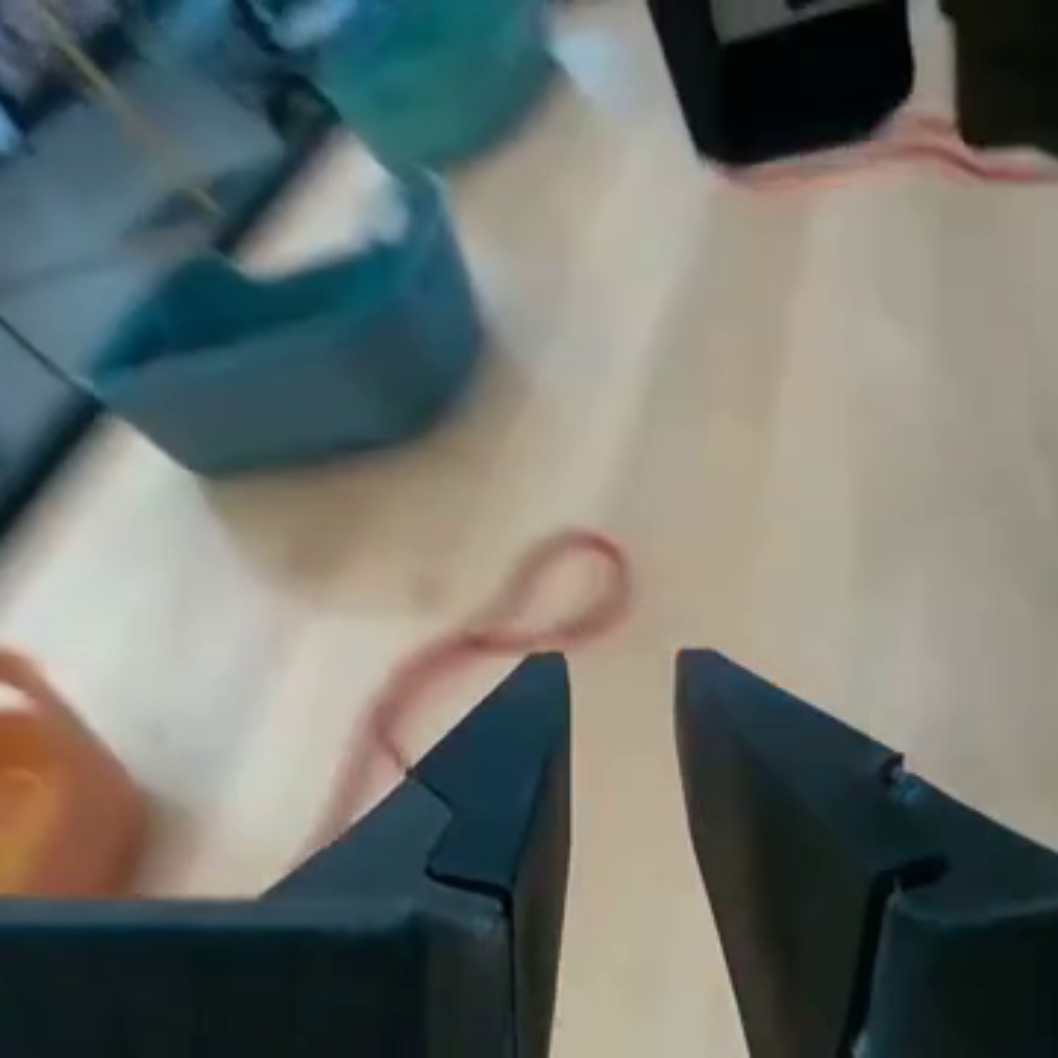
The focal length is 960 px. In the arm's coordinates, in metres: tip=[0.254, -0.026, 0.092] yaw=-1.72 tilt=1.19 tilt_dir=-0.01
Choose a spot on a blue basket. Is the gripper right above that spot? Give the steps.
Blue basket: pixel (298, 368)
Where the gripper would land: (775, 1031)
Gap right in the image ~ -0.117 m
Gap up in the image ~ 0.217 m
Image right, in the arm's axes = (cos(yaw), sin(yaw)) = (cos(-1.72), sin(-1.72)) = (-0.149, -0.989)
Image up, in the arm's axes = (-sin(yaw), cos(yaw)) = (0.989, -0.149)
Move = gap right * image right + gap up * image up = -0.117 * (-0.149, -0.989) + 0.217 * (0.989, -0.149) = (0.232, 0.083) m
New position = tip + move = (0.254, -0.026) + (0.232, 0.083) = (0.486, 0.057) m
Distance to move = sqrt(0.232**2 + 0.083**2) = 0.246 m
Lined up (within 0.02 m)? 0.246 >= 0.02, so no
